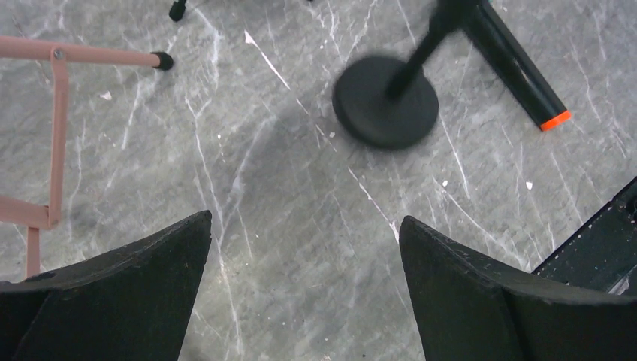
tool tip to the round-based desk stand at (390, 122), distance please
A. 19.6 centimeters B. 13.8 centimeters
A
